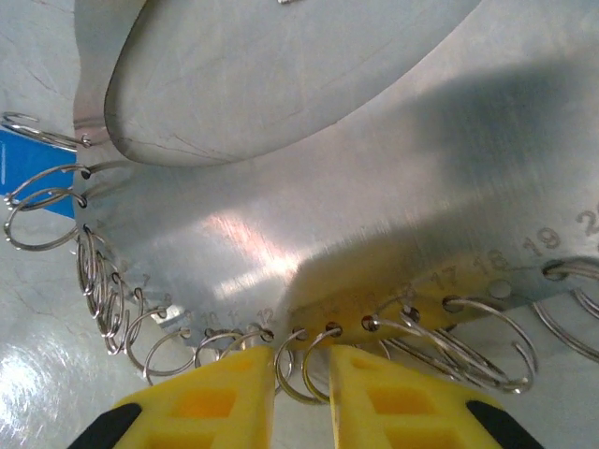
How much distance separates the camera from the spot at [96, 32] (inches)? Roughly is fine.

around 4 inches

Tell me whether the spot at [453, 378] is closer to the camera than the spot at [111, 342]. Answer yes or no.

yes

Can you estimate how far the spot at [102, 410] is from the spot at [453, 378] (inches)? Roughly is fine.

around 5 inches

